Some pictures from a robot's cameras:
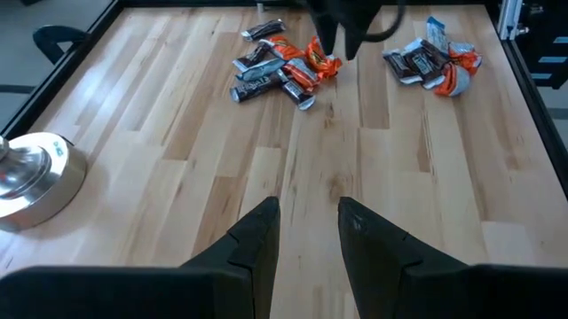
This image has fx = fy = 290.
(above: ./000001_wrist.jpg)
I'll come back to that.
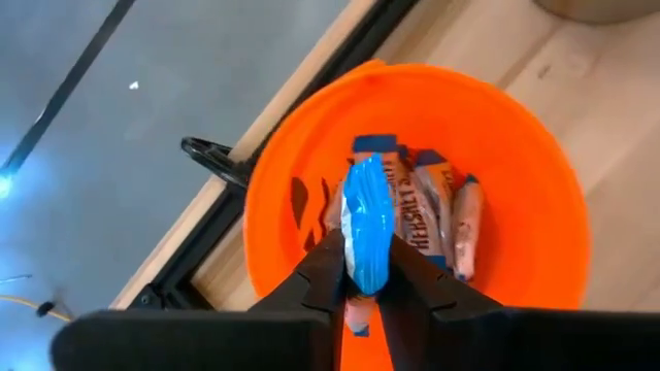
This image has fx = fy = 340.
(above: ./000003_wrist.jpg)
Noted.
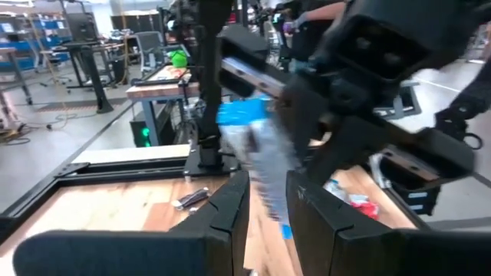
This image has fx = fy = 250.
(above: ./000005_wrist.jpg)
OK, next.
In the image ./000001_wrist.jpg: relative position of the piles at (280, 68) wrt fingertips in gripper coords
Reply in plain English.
21 millimeters left, 39 millimeters up and 377 millimeters forward in the hand's frame.
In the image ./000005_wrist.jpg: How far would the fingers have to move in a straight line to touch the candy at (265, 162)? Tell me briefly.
Estimated at 15 millimeters.
